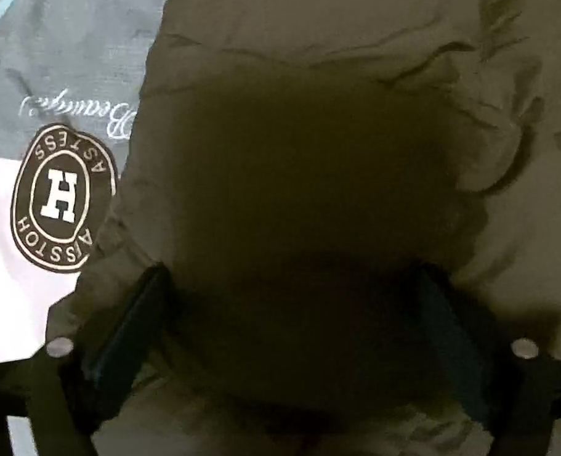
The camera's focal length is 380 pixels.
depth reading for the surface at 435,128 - 11 cm
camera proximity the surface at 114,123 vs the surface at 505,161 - the surface at 505,161
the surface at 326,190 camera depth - 11 cm
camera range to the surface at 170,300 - 12 cm
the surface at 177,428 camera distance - 13 cm
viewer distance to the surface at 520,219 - 10 cm
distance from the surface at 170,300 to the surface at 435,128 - 10 cm
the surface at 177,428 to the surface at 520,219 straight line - 14 cm
